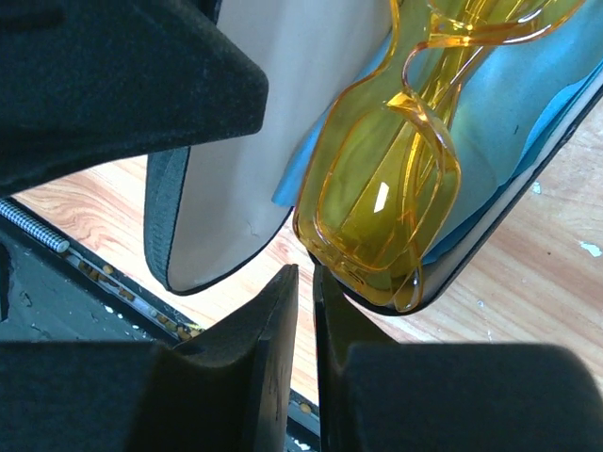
**What's the front-to-back distance from the point at (262, 401) to the point at (139, 174), relative to the camera?**
4.5 in

**How far off is the point at (118, 185) from whoever took this picture?**
8.1 in

**How far is the point at (170, 262) from where the picture was taken?**
3.9 in

**Along the viewing direction, how far away is the point at (425, 72)?**
4.4 in

**What's the distance from my viewpoint to the point at (240, 381)?**
2.4 in

